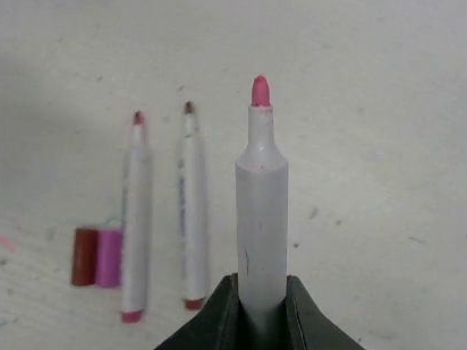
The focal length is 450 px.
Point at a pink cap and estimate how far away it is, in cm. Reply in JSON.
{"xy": [110, 237], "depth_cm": 23.4}
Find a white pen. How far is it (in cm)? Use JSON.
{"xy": [137, 167], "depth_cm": 23.4}
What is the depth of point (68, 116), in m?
0.239
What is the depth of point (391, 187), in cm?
25.6
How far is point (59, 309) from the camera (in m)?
0.239
